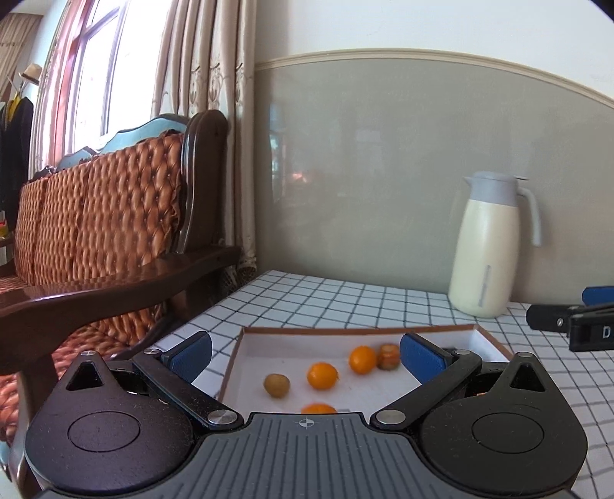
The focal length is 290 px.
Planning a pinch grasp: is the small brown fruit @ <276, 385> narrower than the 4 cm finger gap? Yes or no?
Yes
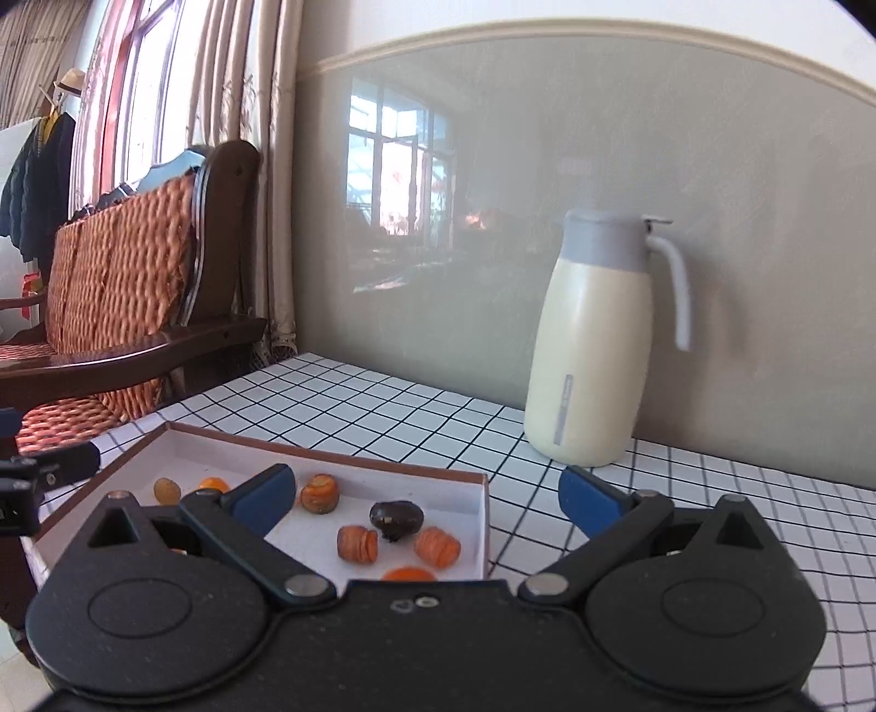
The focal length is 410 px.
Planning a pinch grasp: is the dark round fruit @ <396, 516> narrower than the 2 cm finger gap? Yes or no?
No
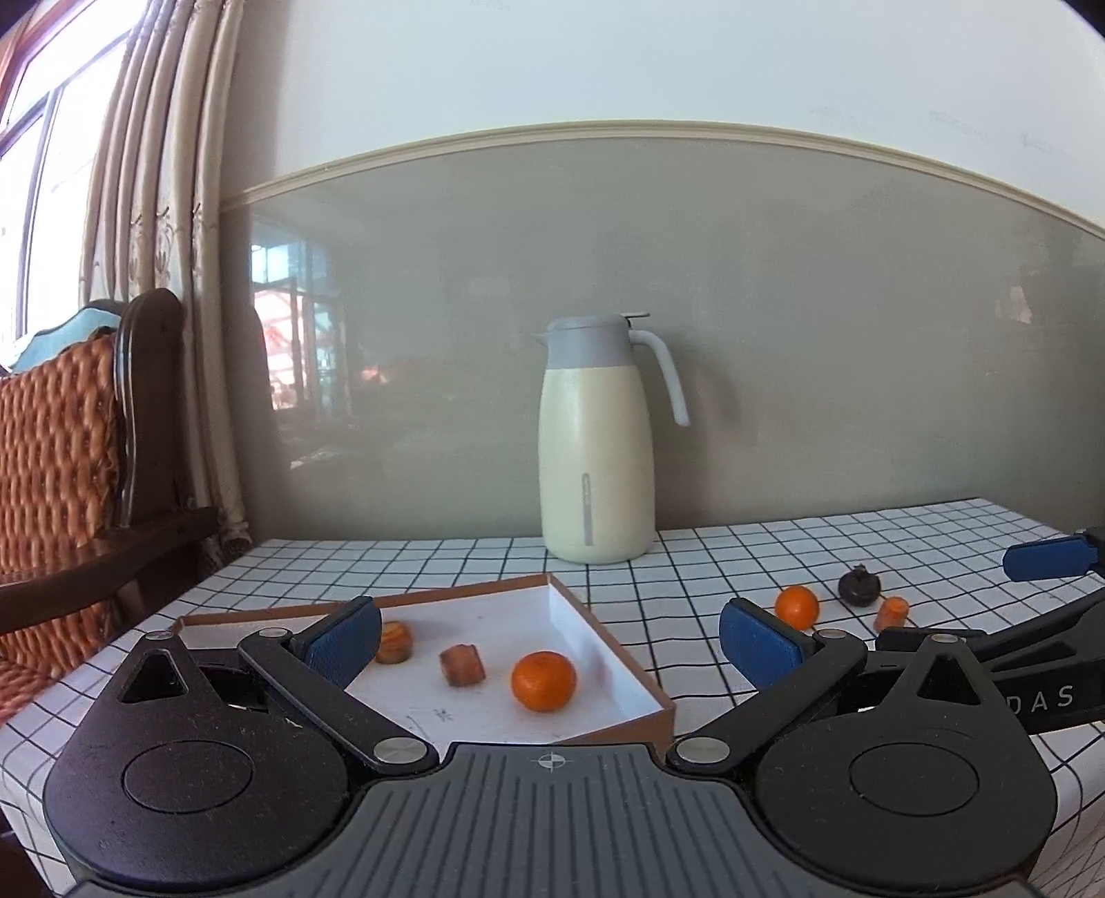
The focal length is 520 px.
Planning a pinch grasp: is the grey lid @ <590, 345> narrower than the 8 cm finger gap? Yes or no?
Yes
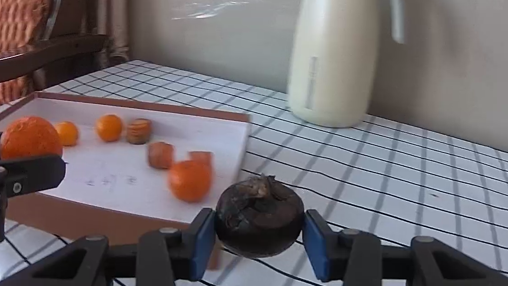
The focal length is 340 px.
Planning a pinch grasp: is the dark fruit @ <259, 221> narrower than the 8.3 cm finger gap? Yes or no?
Yes
